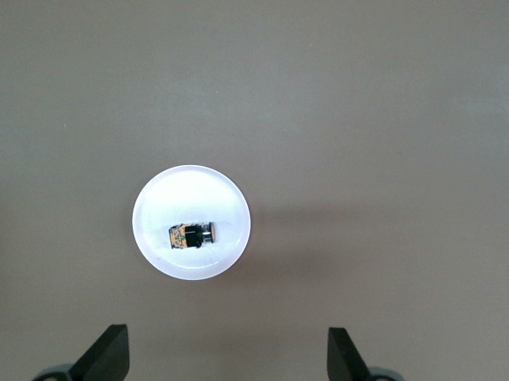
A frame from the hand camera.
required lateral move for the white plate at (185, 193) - Left
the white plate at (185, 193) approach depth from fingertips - 0.388 m
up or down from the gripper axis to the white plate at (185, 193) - Up
